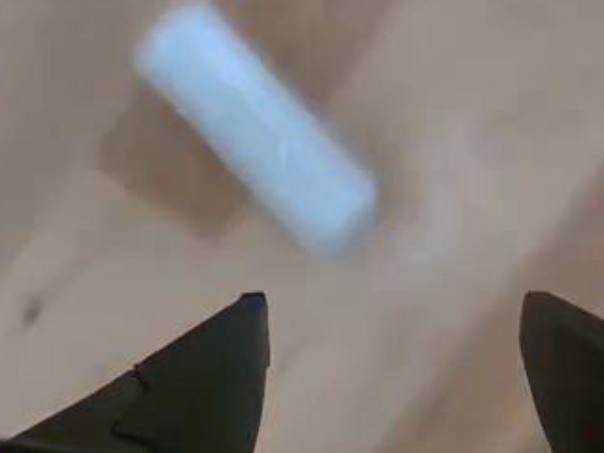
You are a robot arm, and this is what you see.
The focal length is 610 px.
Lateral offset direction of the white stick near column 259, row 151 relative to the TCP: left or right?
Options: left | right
left
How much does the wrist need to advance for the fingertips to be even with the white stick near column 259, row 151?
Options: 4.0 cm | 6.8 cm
6.8 cm
